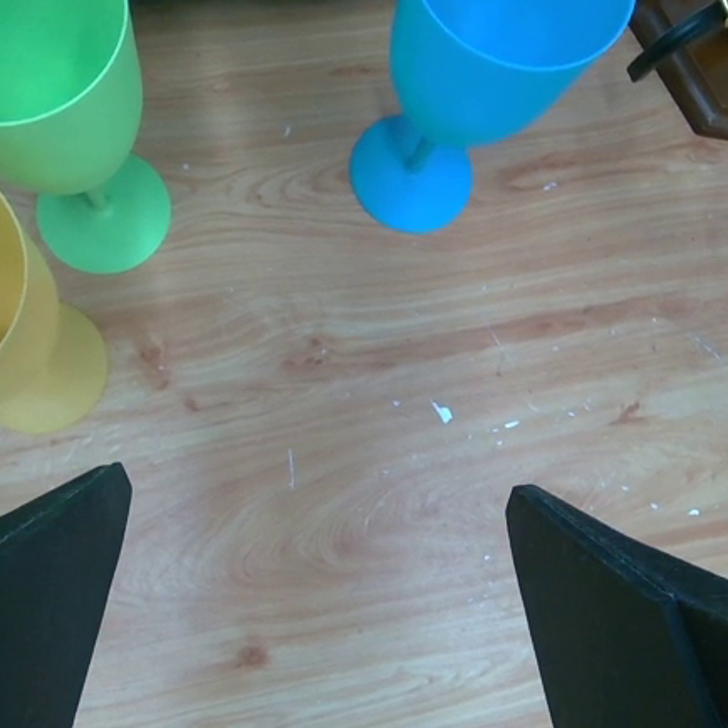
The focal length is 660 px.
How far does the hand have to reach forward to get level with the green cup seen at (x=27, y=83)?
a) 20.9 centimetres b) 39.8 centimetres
a)
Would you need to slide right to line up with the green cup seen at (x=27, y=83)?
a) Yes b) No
b)
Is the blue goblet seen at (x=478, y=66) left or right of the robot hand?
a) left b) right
b)
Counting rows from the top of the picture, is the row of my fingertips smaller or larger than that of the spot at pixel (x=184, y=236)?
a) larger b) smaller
a)
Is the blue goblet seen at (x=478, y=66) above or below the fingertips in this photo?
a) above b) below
a)
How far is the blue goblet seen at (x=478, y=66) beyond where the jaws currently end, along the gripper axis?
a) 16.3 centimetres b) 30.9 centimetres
a)
